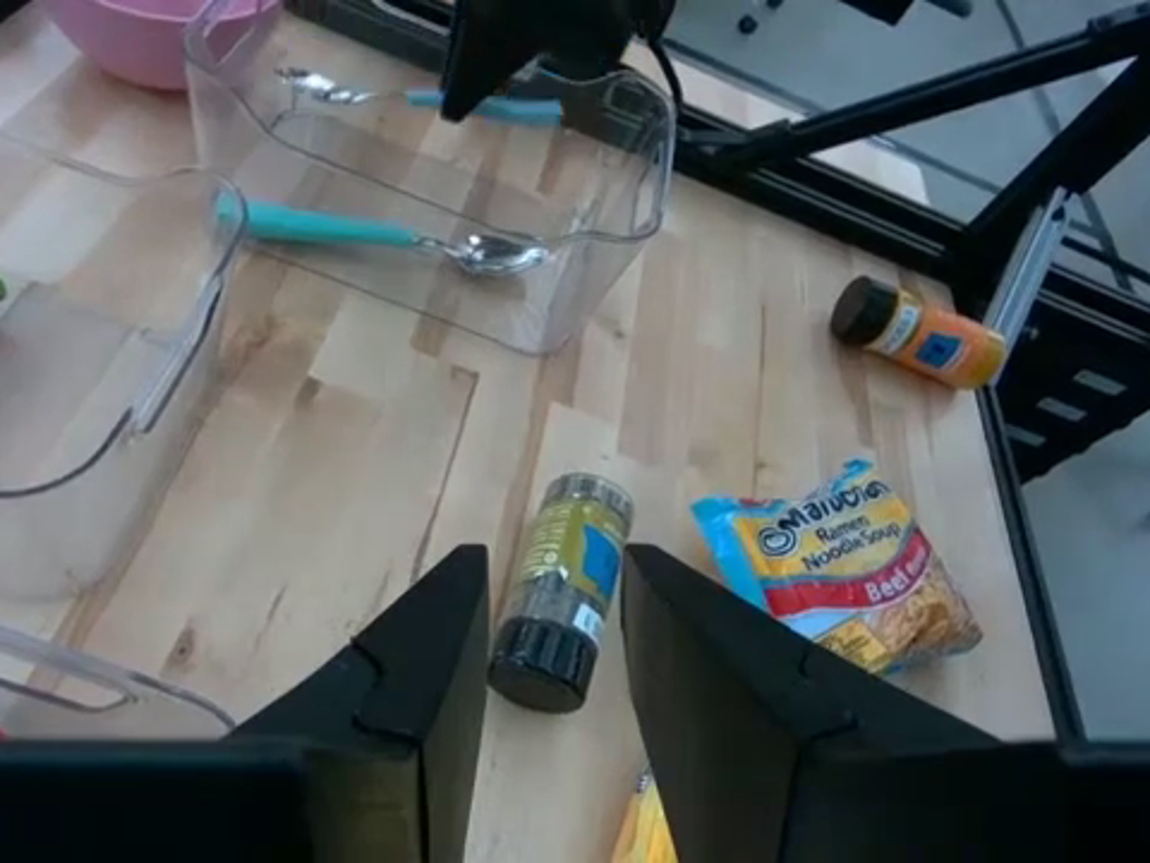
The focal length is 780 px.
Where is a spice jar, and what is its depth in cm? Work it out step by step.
Location: (561, 598)
Opposite edges: (528, 706), (594, 475)
Size in the image = √((594 - 528)² + (706 - 475)²) = 240 px
Actual size ≈ 10.9 cm
Distance from the camera = focal length · actual size / size in the image = 780 · 10.9 / 240 = 35.4 cm
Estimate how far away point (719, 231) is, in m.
0.60
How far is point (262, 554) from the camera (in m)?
0.35
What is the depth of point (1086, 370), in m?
0.69
